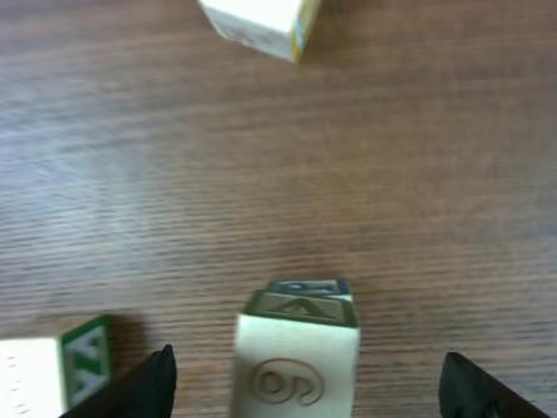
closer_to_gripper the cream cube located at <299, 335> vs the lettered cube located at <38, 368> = the cream cube
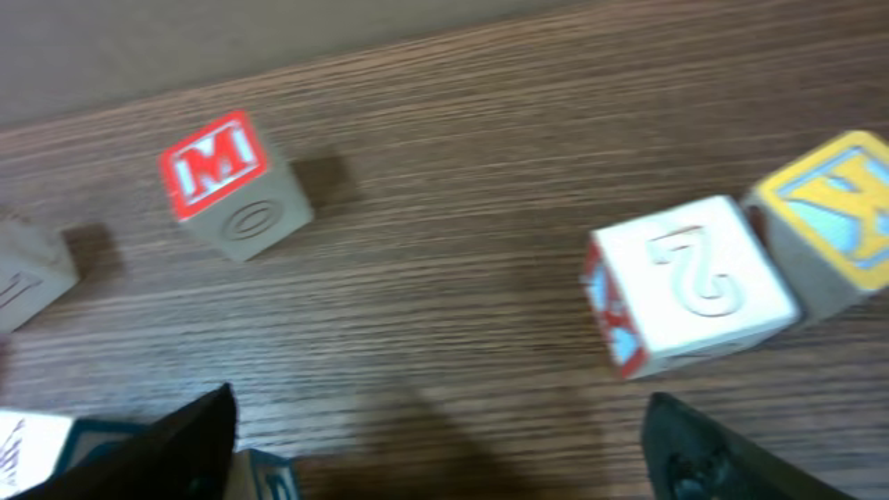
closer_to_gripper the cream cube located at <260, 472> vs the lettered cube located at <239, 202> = the cream cube
